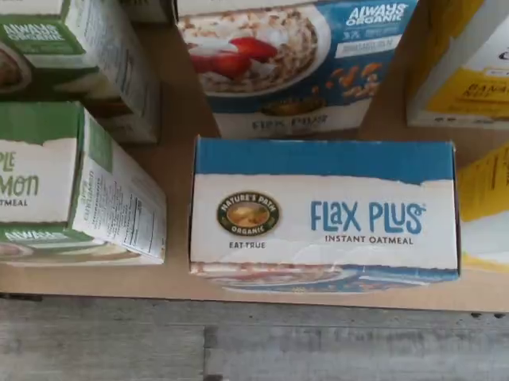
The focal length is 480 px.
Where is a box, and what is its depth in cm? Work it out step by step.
Location: (294, 216)
Opposite edges: (192, 214), (456, 218)
Size in pixels = √((456 - 192)² + (218 - 214)²) = 264 px
Real size ≈ 12.2 cm
Distance from the camera = focal length × real size / size in pixels = 480 × 12.2 / 264 = 22.2 cm
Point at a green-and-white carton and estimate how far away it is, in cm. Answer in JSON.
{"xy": [67, 49], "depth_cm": 27.7}
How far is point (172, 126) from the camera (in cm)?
44.7
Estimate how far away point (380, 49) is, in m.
0.293
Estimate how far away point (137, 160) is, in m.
0.442
